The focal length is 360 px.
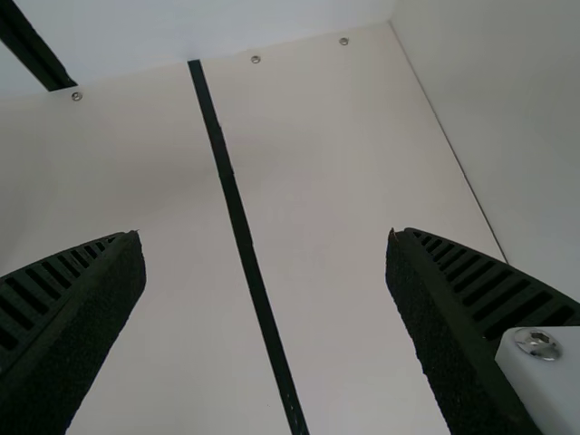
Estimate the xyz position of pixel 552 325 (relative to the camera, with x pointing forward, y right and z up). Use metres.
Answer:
(0.071, 0.053, -0.022)

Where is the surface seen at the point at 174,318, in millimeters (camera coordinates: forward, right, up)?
(405, -133, -116)

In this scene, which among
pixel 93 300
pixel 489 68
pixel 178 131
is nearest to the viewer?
pixel 93 300

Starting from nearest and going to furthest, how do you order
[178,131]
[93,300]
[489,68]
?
[93,300]
[489,68]
[178,131]

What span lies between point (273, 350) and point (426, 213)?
26.0 centimetres

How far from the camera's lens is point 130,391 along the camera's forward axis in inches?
14.90

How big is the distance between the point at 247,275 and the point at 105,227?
185 mm

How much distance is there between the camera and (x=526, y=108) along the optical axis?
0.367m

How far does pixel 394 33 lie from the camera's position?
55.9 cm

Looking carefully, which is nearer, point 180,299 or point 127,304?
point 127,304

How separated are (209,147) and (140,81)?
5.80 inches

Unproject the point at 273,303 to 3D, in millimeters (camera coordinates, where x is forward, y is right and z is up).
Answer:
(418, -20, -101)

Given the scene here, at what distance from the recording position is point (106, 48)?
0.457 metres

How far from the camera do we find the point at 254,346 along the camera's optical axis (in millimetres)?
401

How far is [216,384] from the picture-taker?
1.268 ft

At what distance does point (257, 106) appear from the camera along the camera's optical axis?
0.502 m

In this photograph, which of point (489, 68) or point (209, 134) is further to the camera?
point (209, 134)

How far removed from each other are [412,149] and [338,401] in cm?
33.7

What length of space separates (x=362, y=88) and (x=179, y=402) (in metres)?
0.472

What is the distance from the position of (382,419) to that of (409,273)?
363 millimetres

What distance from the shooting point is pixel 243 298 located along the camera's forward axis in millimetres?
418

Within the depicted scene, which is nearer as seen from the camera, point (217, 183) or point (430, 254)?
point (430, 254)

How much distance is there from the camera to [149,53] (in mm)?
484
